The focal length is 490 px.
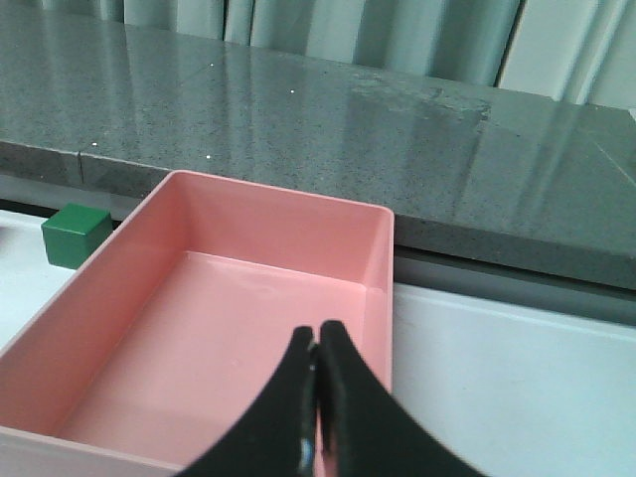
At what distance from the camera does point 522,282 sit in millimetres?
557

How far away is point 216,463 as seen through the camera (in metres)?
0.063

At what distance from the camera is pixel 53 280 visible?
1.664 ft

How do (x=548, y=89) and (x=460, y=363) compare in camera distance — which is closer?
(x=460, y=363)

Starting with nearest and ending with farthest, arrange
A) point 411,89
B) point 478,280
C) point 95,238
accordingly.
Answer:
1. point 95,238
2. point 478,280
3. point 411,89

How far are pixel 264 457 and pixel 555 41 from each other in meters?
1.134

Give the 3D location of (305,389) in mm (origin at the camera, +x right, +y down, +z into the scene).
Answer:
(-2, 28, 84)

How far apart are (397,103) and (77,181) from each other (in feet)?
1.789

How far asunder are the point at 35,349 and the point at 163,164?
0.864 feet

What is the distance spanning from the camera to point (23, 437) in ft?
0.833

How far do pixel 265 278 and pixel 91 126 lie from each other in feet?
0.944

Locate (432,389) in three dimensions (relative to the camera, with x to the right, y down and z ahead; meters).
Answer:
(0.108, 0.148, 0.451)

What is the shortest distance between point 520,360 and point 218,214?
348 mm

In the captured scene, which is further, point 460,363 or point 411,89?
point 411,89

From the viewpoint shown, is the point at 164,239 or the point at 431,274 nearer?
the point at 164,239

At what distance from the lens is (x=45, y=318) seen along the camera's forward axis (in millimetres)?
331

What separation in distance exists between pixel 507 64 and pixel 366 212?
72.5 centimetres

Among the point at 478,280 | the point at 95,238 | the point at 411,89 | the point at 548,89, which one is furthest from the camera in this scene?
the point at 548,89

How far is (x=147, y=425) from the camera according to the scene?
0.374 metres

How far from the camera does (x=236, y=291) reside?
0.517 metres

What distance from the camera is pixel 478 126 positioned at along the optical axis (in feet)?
2.673

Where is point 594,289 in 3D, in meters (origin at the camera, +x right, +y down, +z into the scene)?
(0.313, 0.070, 0.553)

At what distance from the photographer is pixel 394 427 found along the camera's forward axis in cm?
7.2
